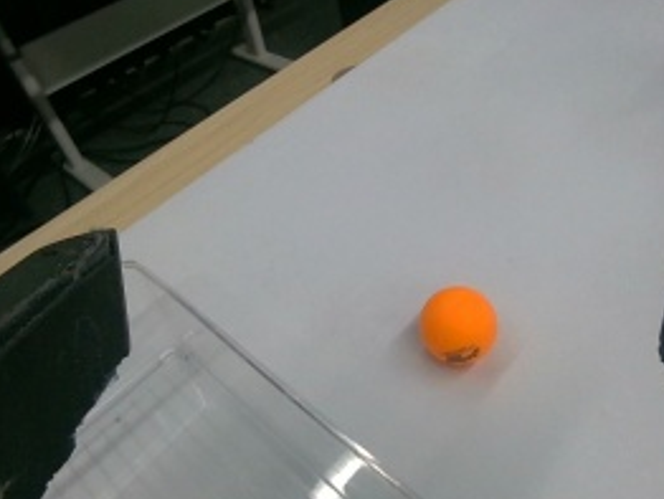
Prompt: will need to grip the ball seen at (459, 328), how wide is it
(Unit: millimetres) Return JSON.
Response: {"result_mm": 41}

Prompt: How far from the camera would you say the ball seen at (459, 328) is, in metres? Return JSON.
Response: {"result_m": 0.277}

